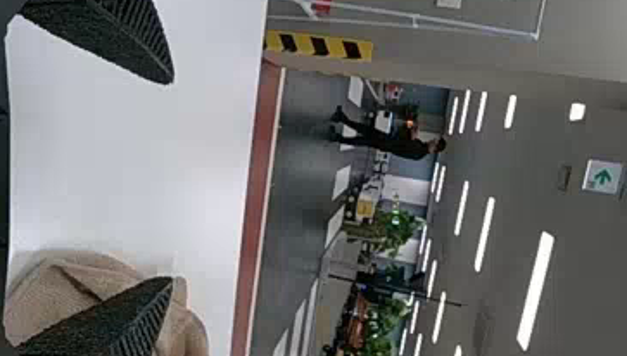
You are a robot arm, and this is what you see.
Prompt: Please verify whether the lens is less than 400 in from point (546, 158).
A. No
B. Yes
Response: B. Yes

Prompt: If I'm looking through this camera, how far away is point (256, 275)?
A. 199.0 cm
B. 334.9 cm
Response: B. 334.9 cm

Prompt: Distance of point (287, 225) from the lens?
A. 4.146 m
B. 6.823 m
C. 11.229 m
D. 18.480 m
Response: A. 4.146 m

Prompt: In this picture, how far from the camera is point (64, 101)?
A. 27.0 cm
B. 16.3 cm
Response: A. 27.0 cm

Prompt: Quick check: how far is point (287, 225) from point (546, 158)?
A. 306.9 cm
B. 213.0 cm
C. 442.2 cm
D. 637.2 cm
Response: A. 306.9 cm

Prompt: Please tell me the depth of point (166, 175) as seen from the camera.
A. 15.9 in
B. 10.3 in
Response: A. 15.9 in

